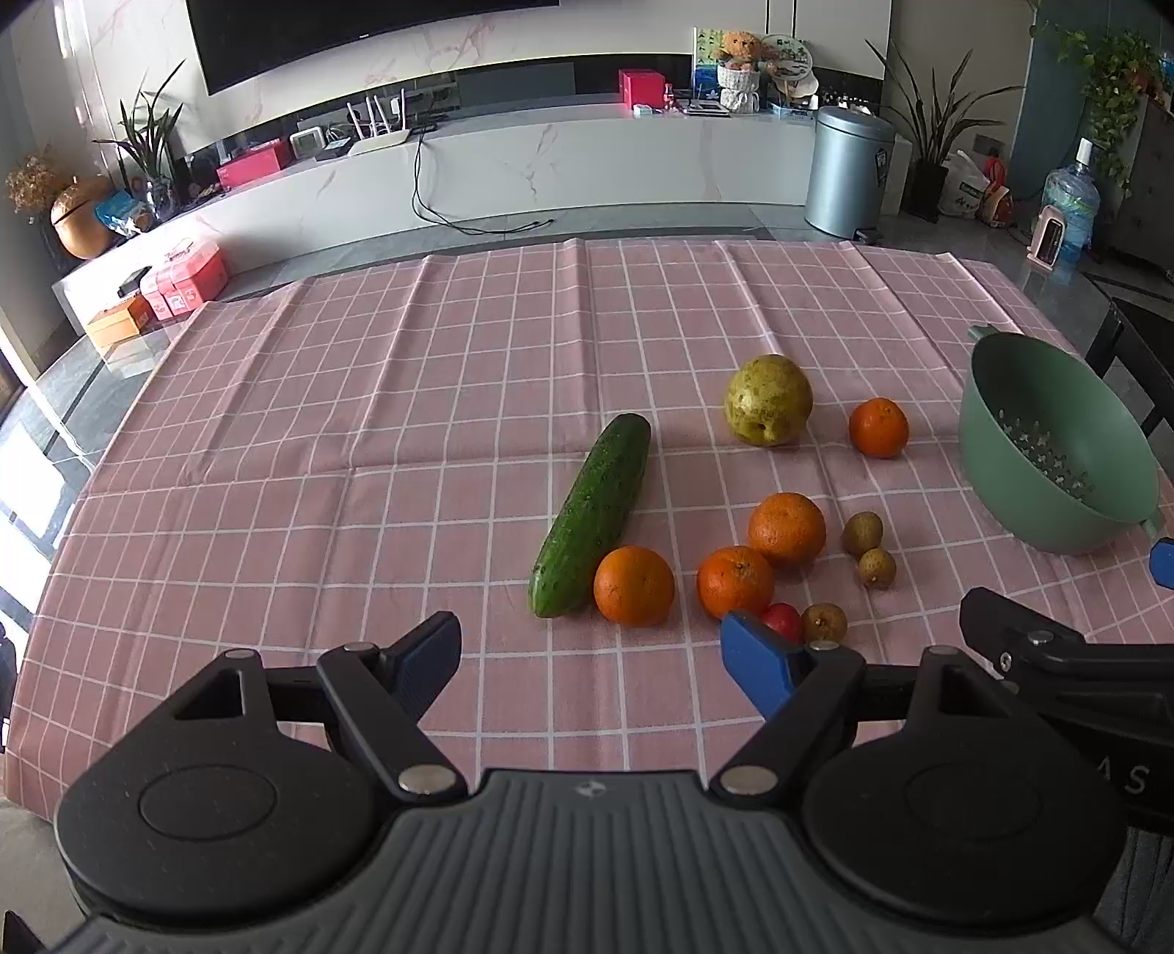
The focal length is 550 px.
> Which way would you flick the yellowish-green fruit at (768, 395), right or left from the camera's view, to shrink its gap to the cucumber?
left
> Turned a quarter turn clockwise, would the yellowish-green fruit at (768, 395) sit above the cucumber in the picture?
no
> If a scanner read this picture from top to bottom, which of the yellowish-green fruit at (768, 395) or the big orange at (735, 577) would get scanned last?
the big orange
